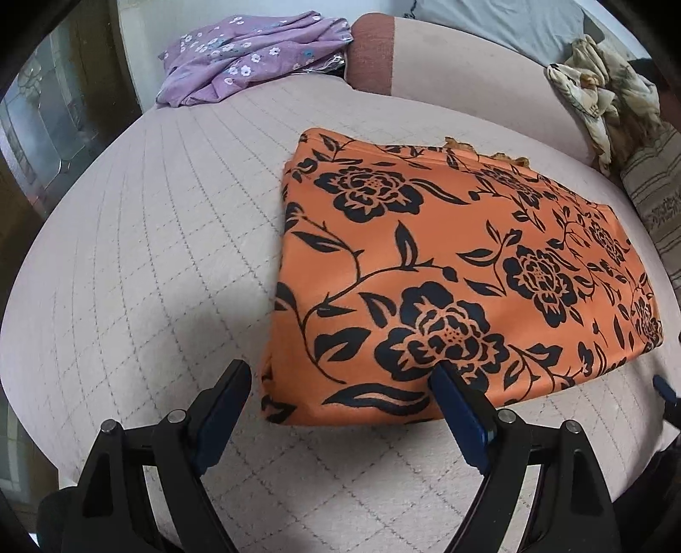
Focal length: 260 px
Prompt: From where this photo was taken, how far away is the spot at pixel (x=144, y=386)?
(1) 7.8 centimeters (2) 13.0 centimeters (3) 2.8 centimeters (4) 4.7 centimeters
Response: 2

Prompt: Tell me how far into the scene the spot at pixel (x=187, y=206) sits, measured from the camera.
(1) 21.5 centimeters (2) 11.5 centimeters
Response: 1

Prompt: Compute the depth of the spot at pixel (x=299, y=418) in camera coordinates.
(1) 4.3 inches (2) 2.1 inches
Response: 1

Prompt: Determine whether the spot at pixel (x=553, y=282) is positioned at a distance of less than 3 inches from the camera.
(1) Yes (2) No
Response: 2

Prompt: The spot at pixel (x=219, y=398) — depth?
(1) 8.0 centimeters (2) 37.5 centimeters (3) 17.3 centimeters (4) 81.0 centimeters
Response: 1

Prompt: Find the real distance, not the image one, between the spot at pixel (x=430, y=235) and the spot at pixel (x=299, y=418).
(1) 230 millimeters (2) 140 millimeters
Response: 2

